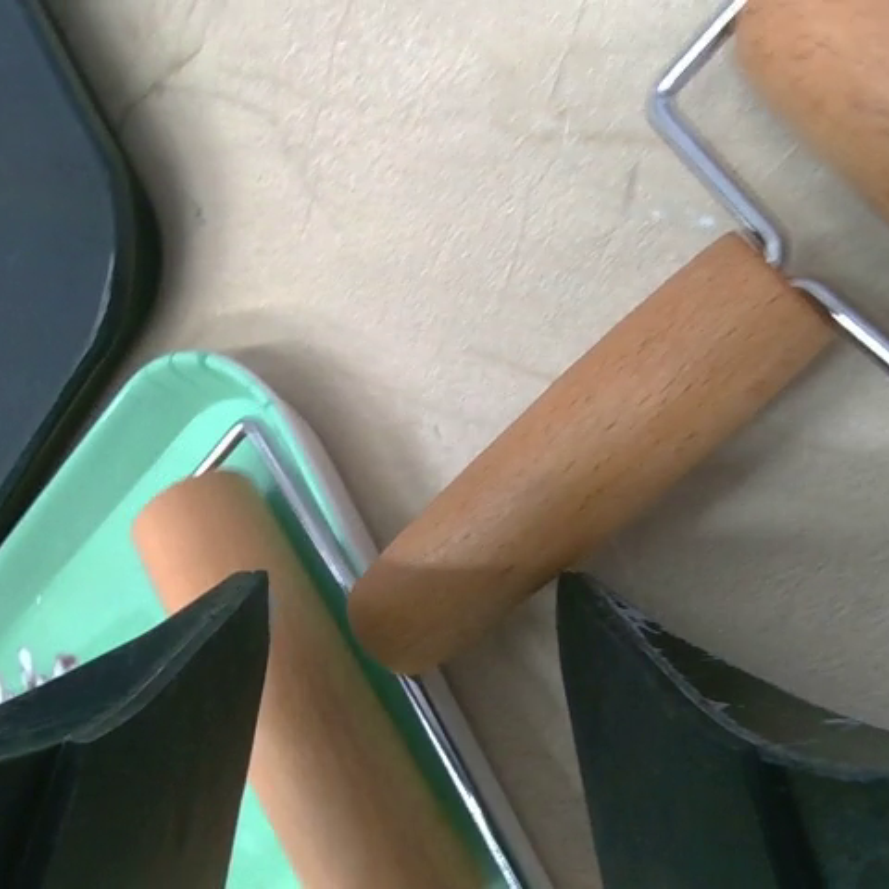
Q1. If I flick the green tray at (x=56, y=606) sideways toward whichever left-or-right border of the image is closest, does it go left or right?
A1. Left.

Q2. With 12 o'clock as straight ahead, which is closer to the direction of the green tray at (x=56, y=606) for a viewer in front of the camera looking back at it: 9 o'clock or 3 o'clock?
A2. 3 o'clock.

